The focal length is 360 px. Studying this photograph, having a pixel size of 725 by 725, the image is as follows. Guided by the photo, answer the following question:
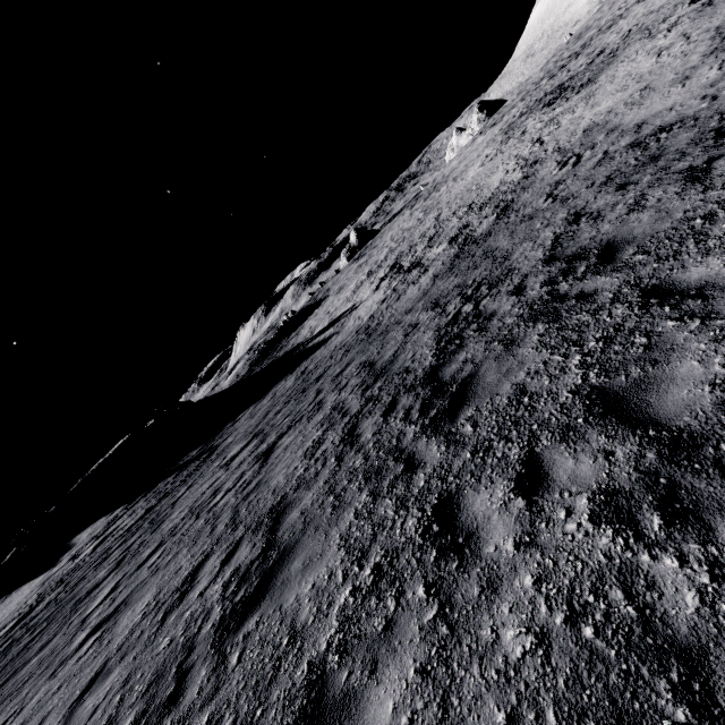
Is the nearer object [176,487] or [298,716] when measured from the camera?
[298,716]

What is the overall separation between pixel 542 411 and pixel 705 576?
7.71ft

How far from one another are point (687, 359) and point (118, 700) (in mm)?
8646

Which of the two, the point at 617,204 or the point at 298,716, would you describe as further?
the point at 617,204

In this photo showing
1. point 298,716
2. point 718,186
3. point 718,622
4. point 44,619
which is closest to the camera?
point 718,622

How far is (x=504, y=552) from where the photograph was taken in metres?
3.27

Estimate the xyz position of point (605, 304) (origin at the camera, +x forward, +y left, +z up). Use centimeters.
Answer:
(556, -373, 90)

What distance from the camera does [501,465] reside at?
13.8 feet

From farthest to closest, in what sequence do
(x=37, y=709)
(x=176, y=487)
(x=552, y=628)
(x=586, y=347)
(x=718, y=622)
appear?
(x=176, y=487) > (x=37, y=709) > (x=586, y=347) > (x=552, y=628) > (x=718, y=622)

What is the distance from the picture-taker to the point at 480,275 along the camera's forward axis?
11570 millimetres

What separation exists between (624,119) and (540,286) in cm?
1160

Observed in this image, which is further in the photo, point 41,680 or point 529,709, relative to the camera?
point 41,680

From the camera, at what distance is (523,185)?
59.1 feet

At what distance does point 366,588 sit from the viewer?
3.98 meters

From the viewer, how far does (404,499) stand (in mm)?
4840

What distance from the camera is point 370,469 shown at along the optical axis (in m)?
6.09

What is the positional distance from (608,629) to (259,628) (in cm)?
402

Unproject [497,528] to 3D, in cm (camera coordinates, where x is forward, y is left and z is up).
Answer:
(352, -131, -161)

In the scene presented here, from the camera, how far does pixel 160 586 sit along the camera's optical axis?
7.86m

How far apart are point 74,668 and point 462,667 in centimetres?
880

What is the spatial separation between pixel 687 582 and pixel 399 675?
2213 mm

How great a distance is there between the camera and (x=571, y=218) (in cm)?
1002

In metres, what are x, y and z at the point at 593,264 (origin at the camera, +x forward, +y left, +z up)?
(6.93, -4.40, 1.87)
